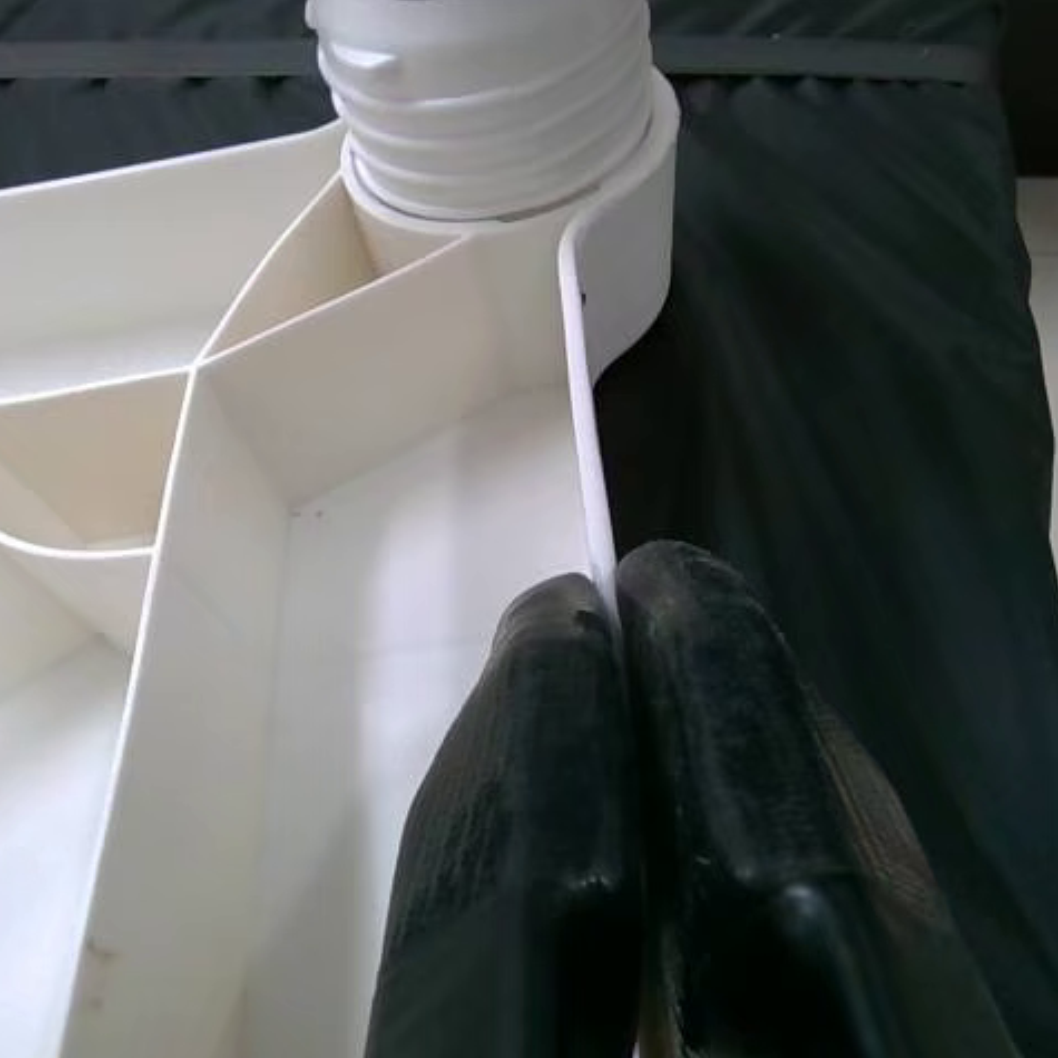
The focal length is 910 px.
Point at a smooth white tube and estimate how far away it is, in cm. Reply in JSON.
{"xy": [491, 103], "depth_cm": 14.1}
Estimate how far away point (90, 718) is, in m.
0.163
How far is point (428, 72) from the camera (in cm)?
13.7
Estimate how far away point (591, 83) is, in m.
0.145
